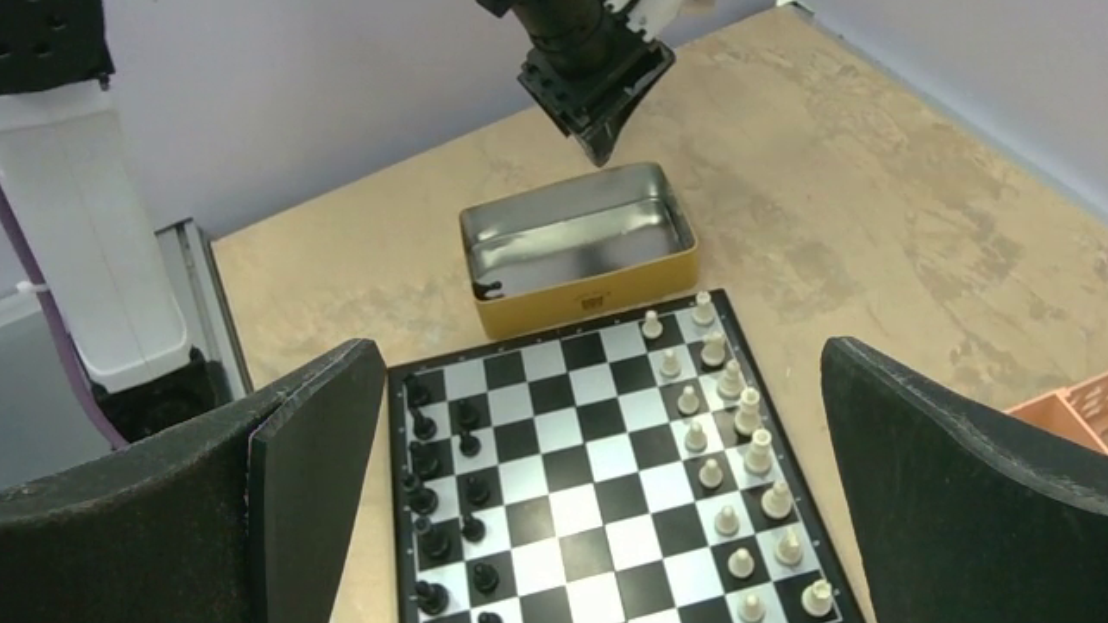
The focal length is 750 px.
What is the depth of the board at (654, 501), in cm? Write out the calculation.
True size ≈ 28.0 cm
Opposite edges: (397, 563), (798, 467)
Size in pixels = √((798 − 397)² + (563 − 467)²) = 412 px
Depth = focal length × true size ÷ size in pixels = 750 × 28.0 ÷ 412 = 51.0 cm
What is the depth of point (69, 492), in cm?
7.3
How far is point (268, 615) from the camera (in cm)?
9.9
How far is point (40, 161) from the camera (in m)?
0.349
